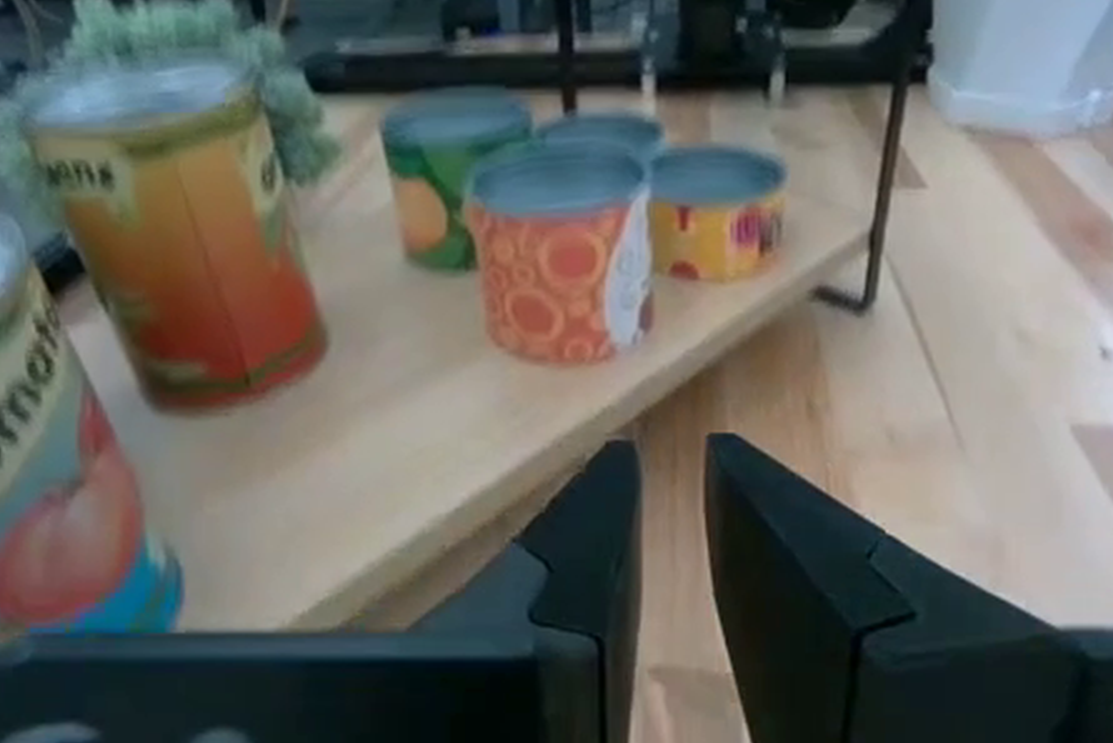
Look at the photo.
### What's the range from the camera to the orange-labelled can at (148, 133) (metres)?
0.223 m.

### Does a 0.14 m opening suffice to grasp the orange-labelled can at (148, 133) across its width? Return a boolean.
True

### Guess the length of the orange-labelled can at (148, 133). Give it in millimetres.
110 mm.

